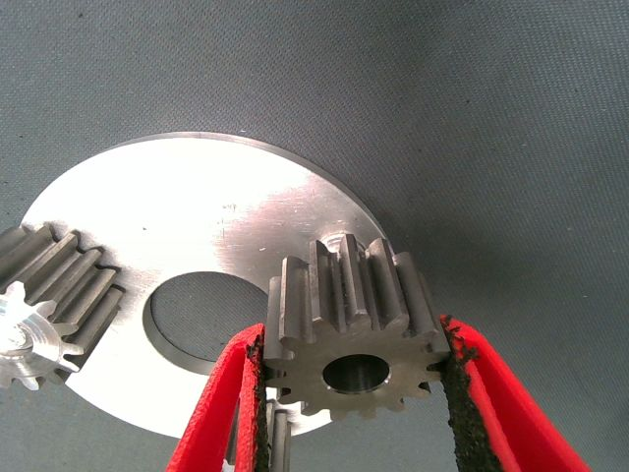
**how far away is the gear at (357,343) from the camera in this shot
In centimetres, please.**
The depth is 7.9 cm.

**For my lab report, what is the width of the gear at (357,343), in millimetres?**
37 mm

